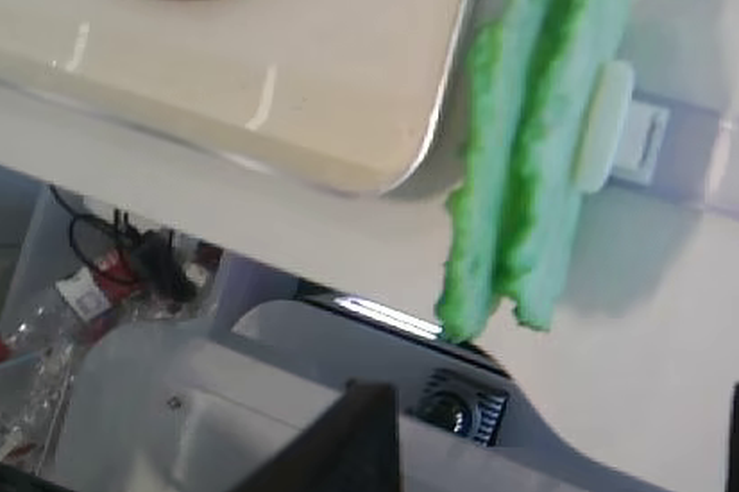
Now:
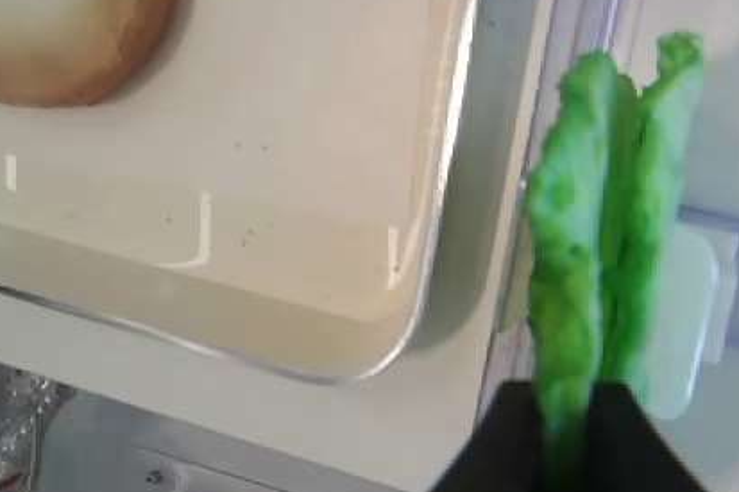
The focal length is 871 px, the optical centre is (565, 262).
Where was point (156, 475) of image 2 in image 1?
[176, 400]
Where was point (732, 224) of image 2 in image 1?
[666, 103]
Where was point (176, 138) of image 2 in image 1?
[257, 26]
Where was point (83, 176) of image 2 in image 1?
[182, 52]
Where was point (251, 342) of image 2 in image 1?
[294, 171]
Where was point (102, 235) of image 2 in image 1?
[190, 98]
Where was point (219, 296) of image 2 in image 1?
[273, 145]
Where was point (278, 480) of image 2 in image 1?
[283, 413]
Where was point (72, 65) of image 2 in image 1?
out of view
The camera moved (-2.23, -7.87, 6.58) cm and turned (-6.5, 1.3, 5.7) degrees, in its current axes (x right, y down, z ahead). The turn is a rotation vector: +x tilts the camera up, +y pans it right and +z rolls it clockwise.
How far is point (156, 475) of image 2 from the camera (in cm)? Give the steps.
Same point in image 1: (176, 400)
Lens distortion: small
Without the rotation = (176, 400) rotated by (6.5, -1.3, -5.7) degrees = (168, 340)
Shift in y = 340 − 475 = -135 px
Pixels from centre = 340 − 262 = 78 px
Depth = (focal length × move down − pixels from centre × move ahead) / shift = (871 × (-7.87) − 78 × 6.58) / (-135) = (-6854.77 − 513.24) / (-135) = -7368.01 / (-135) = 54.6 cm
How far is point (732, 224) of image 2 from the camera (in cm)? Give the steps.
Same point in image 1: (666, 103)
Lens distortion: small
Without the rotation = (666, 103) rotated by (6.5, -1.3, -5.7) degrees = (627, -10)
Shift in y = -10 − 224 = -234 px
Pixels from centre = -10 − 262 = -272 px
Depth = (focal length × move down − pixels from centre × move ahead) / shift = (871 × (-7.87) − (-272) × 6.58) / (-234) = (-6854.77 − (-1789.76)) / (-234) = -5065.01 / (-234) = 21.6 cm
